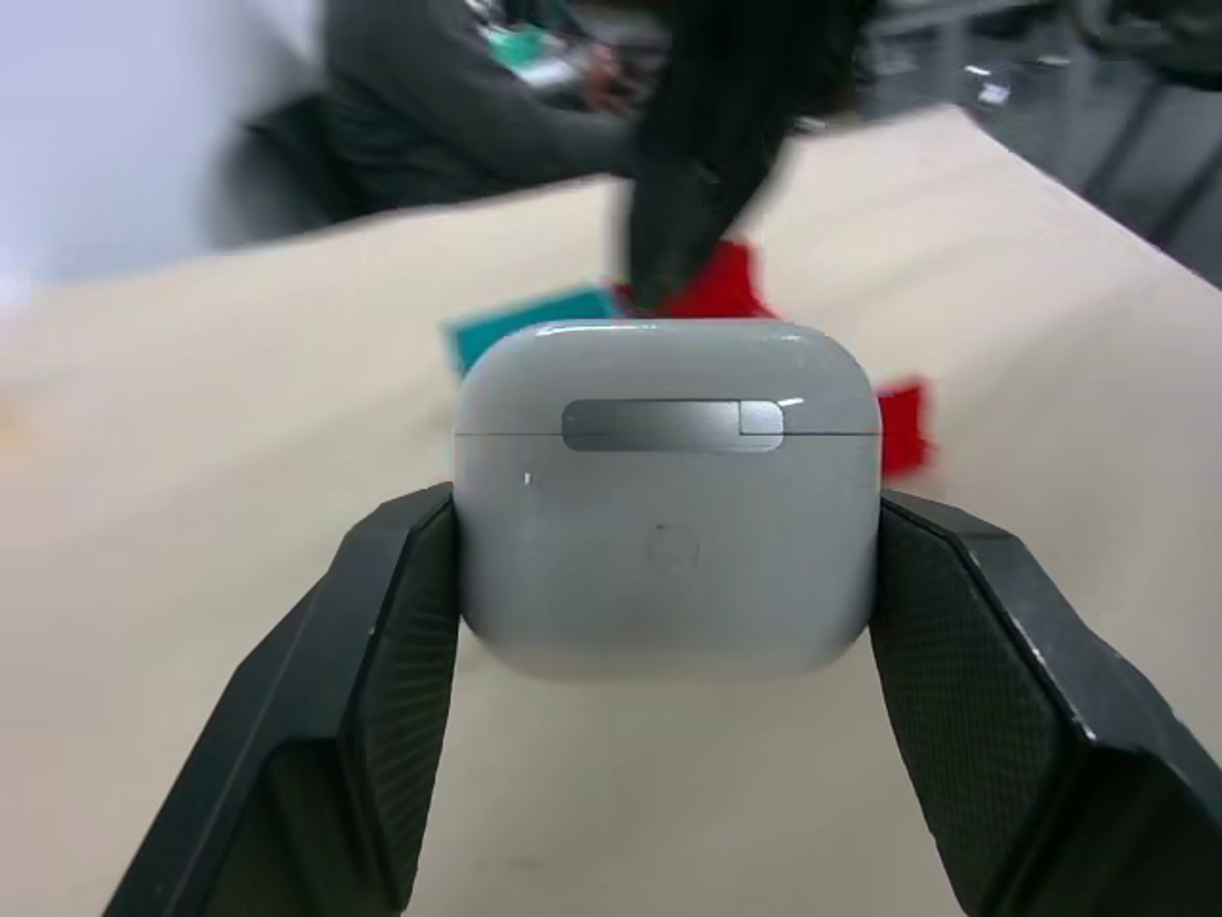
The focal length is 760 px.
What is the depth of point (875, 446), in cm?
9.1
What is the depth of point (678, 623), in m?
0.088
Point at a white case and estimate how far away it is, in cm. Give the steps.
Location: (669, 497)
Edge pixels: (455, 499), (879, 499)
Size in pixels = 879 − 455 = 424 px
Actual size ≈ 5.1 cm
Distance = focal length × actual size ÷ size in pixels = 760 × 5.1 ÷ 424 = 9.1 cm
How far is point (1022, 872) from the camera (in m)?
0.063
